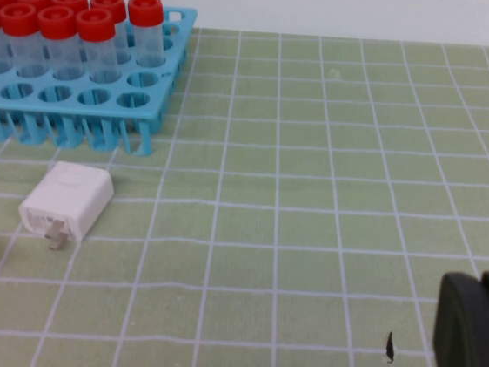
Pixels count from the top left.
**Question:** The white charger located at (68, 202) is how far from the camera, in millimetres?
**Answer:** About 372mm.

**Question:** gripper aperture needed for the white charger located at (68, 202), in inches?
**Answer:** About 1.9in.

